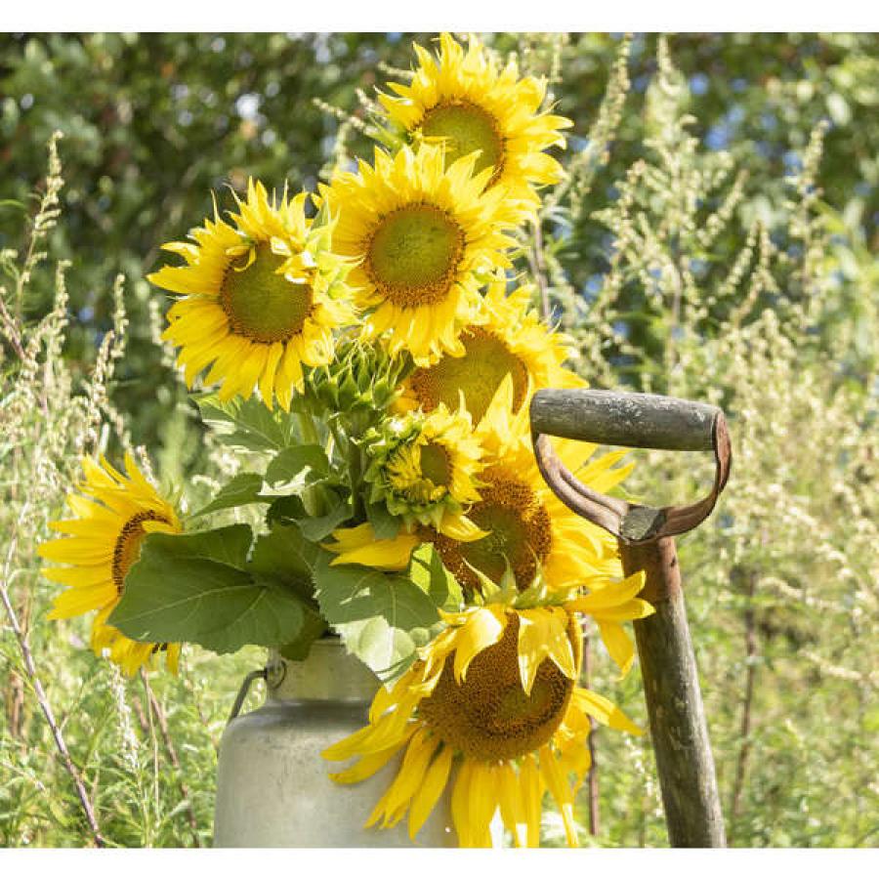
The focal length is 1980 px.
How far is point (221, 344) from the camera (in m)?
1.262
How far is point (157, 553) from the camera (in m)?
1.284
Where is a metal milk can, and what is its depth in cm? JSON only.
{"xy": [296, 767], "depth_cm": 126.9}
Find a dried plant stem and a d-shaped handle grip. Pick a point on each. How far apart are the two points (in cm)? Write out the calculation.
Dried plant stem: at (746, 707), depth ≈ 197.2 cm
D-shaped handle grip: at (630, 435), depth ≈ 120.1 cm
Gap in the image plane ≈ 33.0 cm
Depth gap = 197.2 - 120.1 = 77.1 cm
Straight-line distance = sqrt(gap in the image plane^2 + depth gap^2) = sqrt(33.0^2 + 77.1^2) = 83.9 cm
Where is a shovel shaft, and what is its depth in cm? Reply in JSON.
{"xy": [676, 701], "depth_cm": 125.0}
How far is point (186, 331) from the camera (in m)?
1.261
